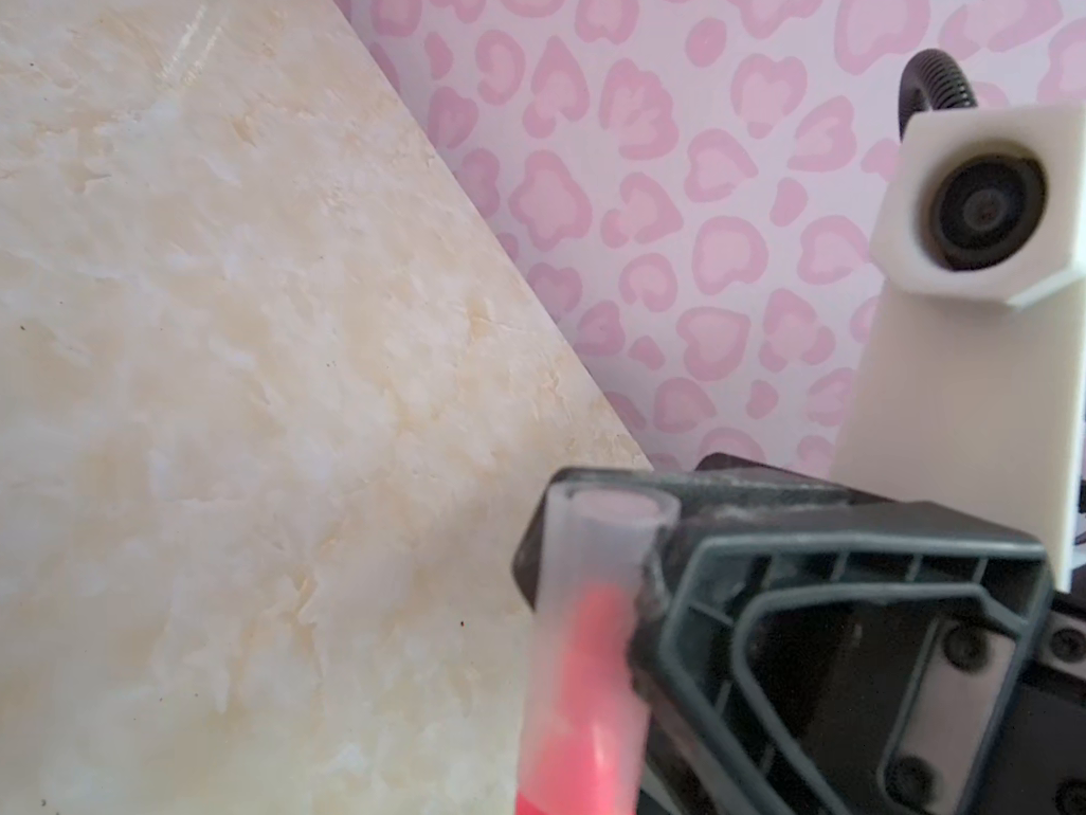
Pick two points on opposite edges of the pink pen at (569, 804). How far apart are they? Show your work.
Real size: about 1.4 cm
Opposite edges: (516, 799), (634, 812)
Size in pixels = sqrt((634 - 516)^2 + (812 - 799)^2) = 119 px
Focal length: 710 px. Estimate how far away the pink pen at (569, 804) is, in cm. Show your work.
Depth = focal length * real size / size in pixels = 710 * 1.4 / 119 = 8.4 cm
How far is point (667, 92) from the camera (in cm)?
65.3
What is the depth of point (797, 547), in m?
0.091
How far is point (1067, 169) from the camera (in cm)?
12.7
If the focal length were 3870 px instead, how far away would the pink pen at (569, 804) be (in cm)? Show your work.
Depth = focal length * real size / size in pixels = 3870 * 1.4 / 119 = 45.5 cm
